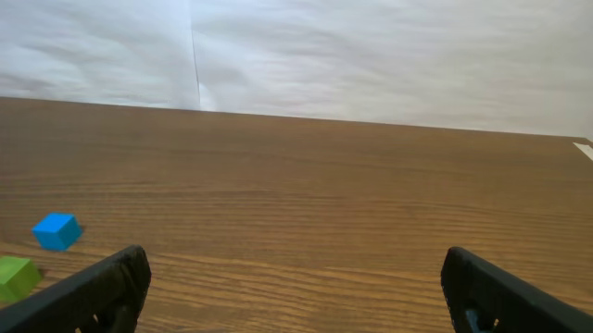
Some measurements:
The axial distance from the jaws to the green cube at 19,273 is 4.2 in.
The TCP must translate sideways to align with the separate small blue plastic cube at 56,231, by 9.5 in left.
In its own frame, the gripper should go toward the green cube at 19,273 by 9.3 in left and 4.9 in down.
The remaining forward travel before the fingers are even with the separate small blue plastic cube at 56,231 is 6.2 in.
